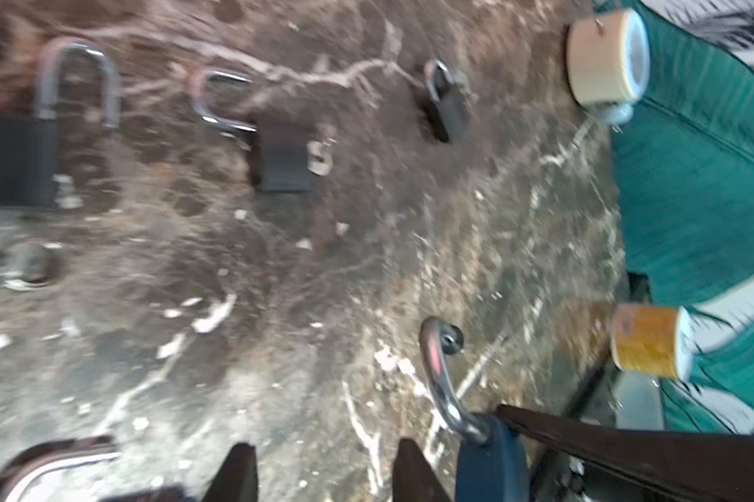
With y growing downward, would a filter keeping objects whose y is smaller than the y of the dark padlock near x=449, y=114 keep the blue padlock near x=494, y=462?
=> no
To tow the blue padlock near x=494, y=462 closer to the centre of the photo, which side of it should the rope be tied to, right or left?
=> left
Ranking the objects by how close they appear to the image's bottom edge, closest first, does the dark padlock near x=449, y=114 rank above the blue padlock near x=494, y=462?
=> no
